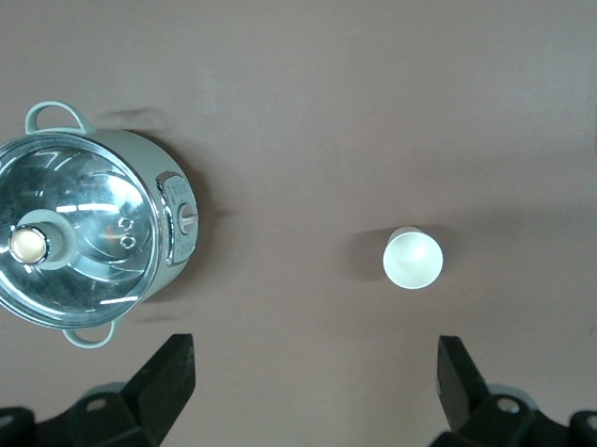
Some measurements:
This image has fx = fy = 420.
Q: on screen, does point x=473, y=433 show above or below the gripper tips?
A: below
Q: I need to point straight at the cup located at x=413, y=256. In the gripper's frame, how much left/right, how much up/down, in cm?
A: 10.5 cm right, 4.4 cm down
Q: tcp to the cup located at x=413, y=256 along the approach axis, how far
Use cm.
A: 38.5 cm
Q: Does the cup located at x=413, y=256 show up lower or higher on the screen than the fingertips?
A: higher
